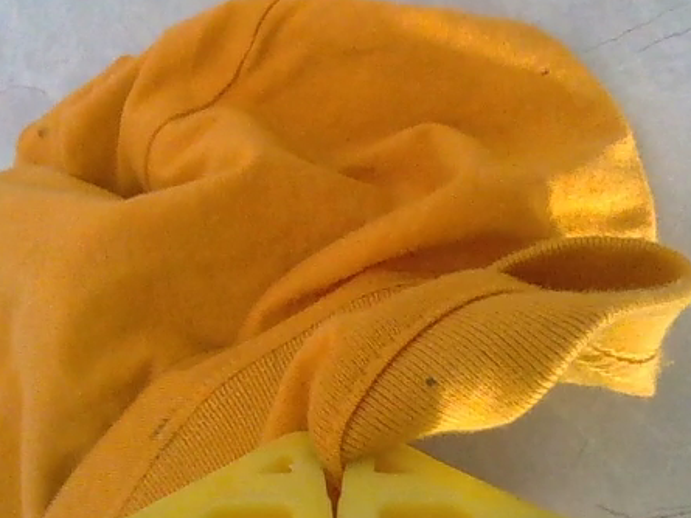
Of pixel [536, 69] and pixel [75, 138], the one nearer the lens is pixel [536, 69].
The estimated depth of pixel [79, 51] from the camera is 221 millimeters.
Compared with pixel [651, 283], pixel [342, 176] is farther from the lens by 33 millimeters.
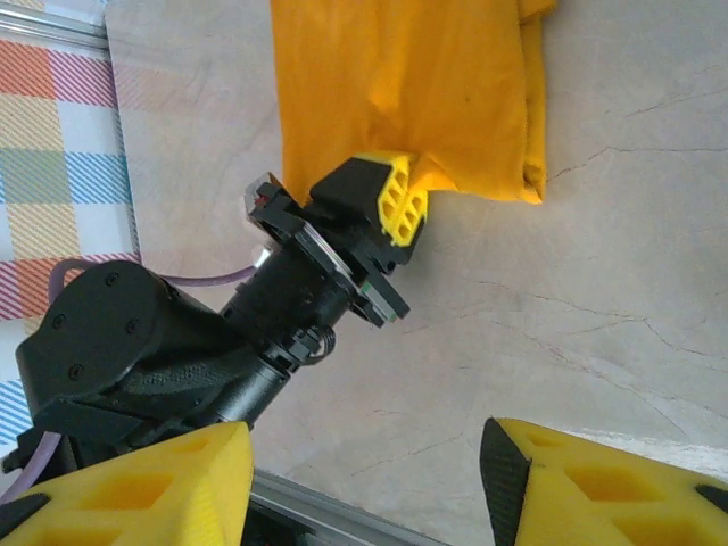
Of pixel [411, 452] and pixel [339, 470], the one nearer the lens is pixel [411, 452].
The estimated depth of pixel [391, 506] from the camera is 360 millimeters.
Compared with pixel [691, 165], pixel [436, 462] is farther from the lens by 125 millimeters.
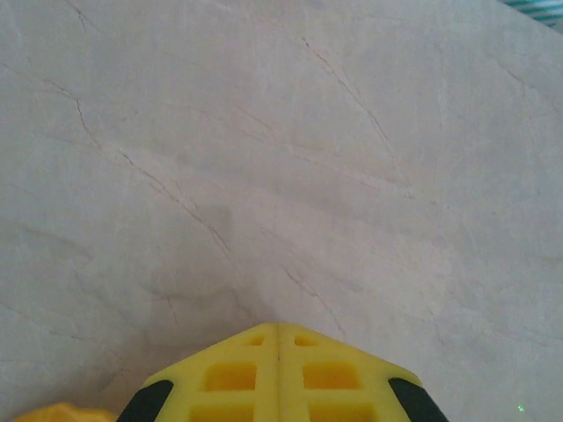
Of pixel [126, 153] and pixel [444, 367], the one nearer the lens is pixel [126, 153].
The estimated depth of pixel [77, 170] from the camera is 165 millimeters.
